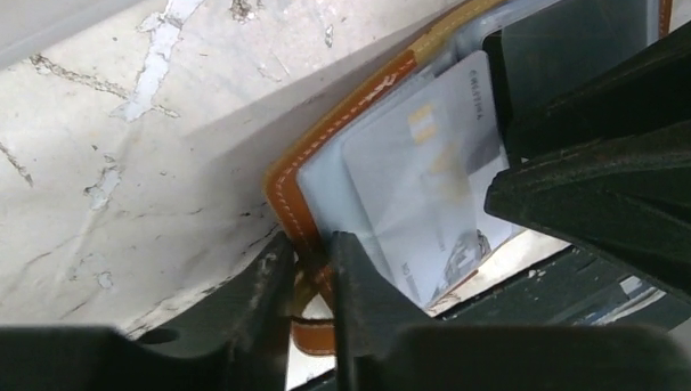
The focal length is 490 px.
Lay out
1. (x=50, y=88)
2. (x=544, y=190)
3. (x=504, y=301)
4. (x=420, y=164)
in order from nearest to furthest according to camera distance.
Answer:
(x=50, y=88)
(x=544, y=190)
(x=420, y=164)
(x=504, y=301)

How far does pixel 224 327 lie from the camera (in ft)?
0.26

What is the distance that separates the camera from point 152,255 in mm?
144

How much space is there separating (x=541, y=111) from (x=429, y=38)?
44 millimetres

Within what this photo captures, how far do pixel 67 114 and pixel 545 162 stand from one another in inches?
4.85

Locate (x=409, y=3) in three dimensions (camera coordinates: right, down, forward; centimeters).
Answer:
(1.8, -5.5, 13.9)

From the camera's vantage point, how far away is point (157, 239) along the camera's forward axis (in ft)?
0.47

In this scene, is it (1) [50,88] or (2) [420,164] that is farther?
(2) [420,164]

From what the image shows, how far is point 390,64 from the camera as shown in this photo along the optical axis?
0.14 m

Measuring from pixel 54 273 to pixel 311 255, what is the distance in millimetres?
72

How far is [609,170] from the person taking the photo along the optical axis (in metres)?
0.12

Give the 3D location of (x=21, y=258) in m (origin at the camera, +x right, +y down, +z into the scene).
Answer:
(-0.085, 0.016, 0.128)

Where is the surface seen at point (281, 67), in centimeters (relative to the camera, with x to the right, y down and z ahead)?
(-1.7, -3.5, 13.2)

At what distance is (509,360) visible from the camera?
33mm

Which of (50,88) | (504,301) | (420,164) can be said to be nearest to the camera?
(50,88)

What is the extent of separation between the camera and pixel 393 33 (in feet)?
0.46

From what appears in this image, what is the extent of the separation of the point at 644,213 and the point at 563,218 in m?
0.02

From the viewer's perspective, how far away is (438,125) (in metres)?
0.15

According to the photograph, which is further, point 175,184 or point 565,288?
point 565,288

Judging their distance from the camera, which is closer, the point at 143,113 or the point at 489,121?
the point at 143,113

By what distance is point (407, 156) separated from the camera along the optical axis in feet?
0.51

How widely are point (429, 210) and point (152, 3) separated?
0.10 m

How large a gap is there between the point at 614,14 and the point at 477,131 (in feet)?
0.20
